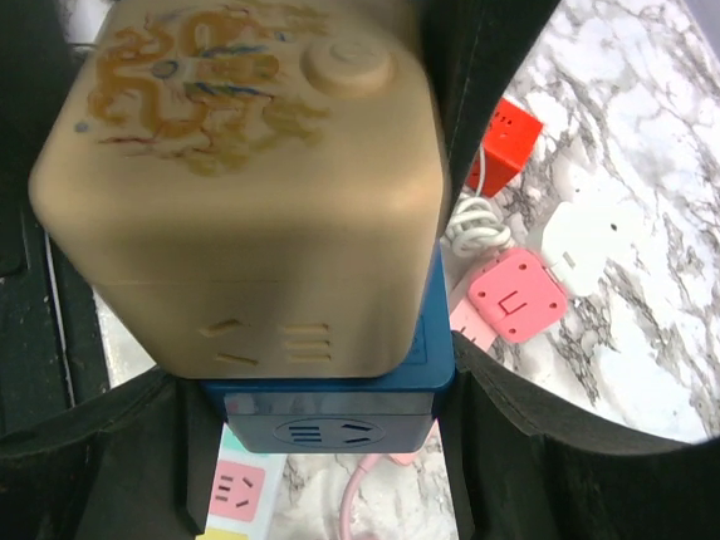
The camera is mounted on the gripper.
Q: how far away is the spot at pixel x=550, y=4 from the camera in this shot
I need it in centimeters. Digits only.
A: 6.6
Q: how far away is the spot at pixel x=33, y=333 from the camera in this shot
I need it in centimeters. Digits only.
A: 35.6
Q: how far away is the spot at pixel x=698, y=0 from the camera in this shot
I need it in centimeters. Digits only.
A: 60.7
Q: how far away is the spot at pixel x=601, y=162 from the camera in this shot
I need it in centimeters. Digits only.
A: 51.0
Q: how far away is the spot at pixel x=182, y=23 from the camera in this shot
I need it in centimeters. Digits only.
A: 8.1
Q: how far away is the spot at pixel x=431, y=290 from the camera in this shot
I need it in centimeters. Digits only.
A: 12.2
